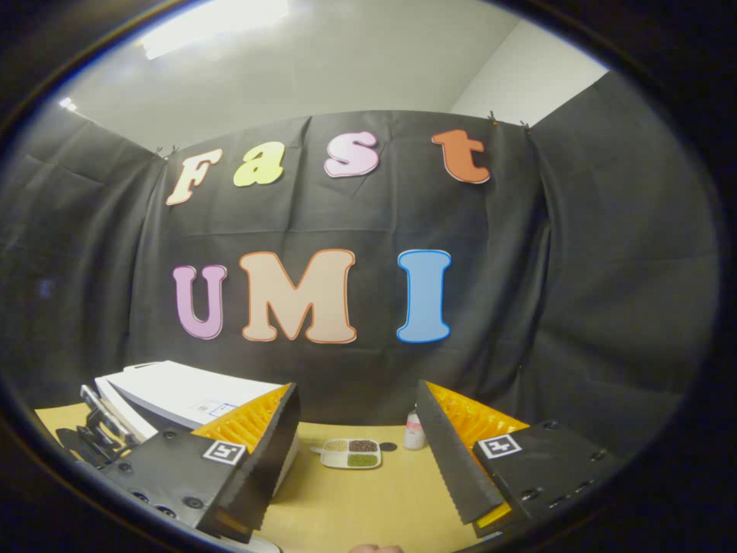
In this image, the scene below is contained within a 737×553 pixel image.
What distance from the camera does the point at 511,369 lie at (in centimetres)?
64.2

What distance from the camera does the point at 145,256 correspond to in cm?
76.2

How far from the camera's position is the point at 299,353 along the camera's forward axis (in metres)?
0.68

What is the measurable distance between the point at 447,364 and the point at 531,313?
0.32 m

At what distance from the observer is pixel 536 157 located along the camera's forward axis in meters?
0.69

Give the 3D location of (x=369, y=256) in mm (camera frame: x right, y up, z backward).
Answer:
(4, 66, -698)

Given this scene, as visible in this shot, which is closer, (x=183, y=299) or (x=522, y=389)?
(x=522, y=389)

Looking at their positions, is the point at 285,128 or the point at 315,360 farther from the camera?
the point at 285,128

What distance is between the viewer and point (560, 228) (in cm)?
59.7

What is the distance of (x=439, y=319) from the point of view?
0.67m

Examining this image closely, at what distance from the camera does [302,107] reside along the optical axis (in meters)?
1.65

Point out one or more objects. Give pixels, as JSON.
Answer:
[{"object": "microwave", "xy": [184, 393]}]

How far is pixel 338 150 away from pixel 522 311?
33.75 inches

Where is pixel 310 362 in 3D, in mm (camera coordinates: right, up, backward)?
(-170, -288, -672)

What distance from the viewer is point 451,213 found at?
0.70 metres

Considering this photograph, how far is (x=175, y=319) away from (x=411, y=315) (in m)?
0.87

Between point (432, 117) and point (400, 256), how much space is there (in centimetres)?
66.7
